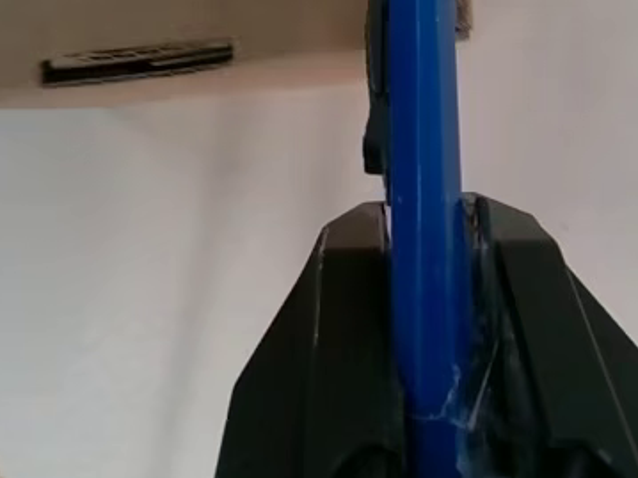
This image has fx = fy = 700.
### Point (450,358) is how far from the camera (centimeters)?
approx. 7 cm

### farther from camera: point (523,361) than point (244,20)? (yes/no)
no

### Quick one: the blue cutter seen at (416,6) nearer the lens than point (258,4)? (yes/no)
yes

### How far back from the lens is point (535,382) (centimeters)?
approx. 6 cm

### Give me the range from the camera to point (416,55). Give it in centimeters.
approx. 7 cm

### From the camera, how far is point (390,251) (centimeters)?
approx. 7 cm

